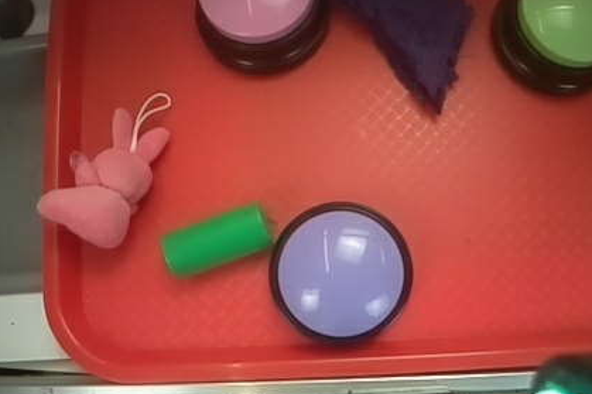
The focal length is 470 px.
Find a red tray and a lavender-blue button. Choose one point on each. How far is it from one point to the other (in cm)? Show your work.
Red tray: at (550, 199), depth ≈ 32.2 cm
Lavender-blue button: at (341, 271), depth ≈ 26.9 cm
Offset in the image plane ≈ 15.2 cm
Depth offset = 32.2 - 26.9 = 5.3 cm
Distance = sqrt(offset in the image plane^2 + depth offset^2) = sqrt(15.2^2 + 5.3^2) = 16.1 cm
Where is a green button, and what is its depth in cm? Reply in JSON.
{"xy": [567, 16], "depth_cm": 29.3}
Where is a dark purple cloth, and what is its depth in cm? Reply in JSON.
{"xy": [401, 24], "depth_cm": 31.2}
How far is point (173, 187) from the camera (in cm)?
32.1
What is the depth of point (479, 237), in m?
0.32
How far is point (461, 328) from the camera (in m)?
0.32
